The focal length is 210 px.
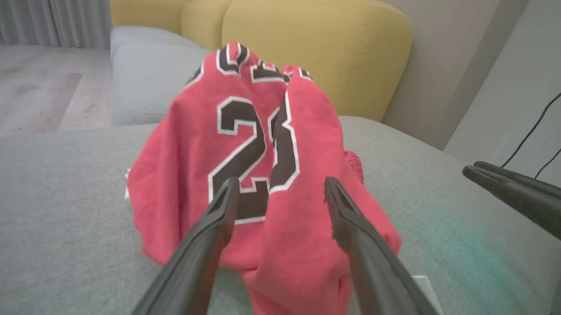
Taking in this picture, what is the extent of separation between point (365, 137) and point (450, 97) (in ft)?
1.636

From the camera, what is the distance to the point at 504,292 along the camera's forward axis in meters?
0.193

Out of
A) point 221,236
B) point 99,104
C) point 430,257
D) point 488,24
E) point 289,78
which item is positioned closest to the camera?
point 221,236

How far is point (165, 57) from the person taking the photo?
32.33 inches

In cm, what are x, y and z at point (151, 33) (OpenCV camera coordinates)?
(-96.9, -101.1, 156.4)

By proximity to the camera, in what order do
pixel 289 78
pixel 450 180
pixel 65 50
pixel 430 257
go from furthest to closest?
pixel 65 50
pixel 450 180
pixel 430 257
pixel 289 78

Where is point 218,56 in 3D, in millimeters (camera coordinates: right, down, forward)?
(-42, -75, 144)

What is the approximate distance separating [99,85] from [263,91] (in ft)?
6.140

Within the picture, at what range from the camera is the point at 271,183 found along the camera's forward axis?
4.80 inches

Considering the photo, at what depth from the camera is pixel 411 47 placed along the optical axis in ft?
2.459

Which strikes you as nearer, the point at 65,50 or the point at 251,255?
the point at 251,255

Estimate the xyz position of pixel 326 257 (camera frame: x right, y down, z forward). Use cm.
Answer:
(2.4, 4.8, 11.3)

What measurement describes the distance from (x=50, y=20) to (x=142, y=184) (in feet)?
11.954

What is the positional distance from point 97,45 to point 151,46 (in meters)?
2.437

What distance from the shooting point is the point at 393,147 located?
0.418 m

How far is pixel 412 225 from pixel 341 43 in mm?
609

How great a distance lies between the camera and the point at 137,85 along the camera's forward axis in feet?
1.814

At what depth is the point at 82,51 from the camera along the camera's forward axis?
2.282 m

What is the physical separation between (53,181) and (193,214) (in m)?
0.161

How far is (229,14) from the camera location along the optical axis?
126.5 cm

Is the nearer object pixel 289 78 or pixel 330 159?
pixel 330 159

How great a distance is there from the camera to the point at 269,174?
148mm

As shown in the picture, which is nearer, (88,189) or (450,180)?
(88,189)
